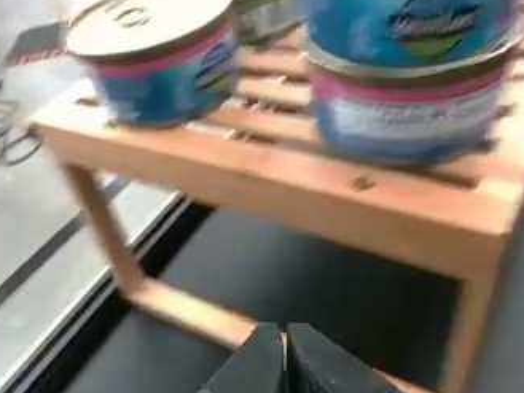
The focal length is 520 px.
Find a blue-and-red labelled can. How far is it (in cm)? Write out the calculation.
Pixel: (153, 37)
Endpoints: (88, 66), (236, 42)
Size in pixels = sqrt((236 - 88)**2 + (66 - 42)**2) = 150 px
True size ~ 7.2 cm
Depth = focal length * true size / size in pixels = 520 * 7.2 / 150 = 25.0 cm
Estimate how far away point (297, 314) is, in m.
0.38
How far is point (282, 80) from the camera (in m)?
0.28
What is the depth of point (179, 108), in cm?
25.1
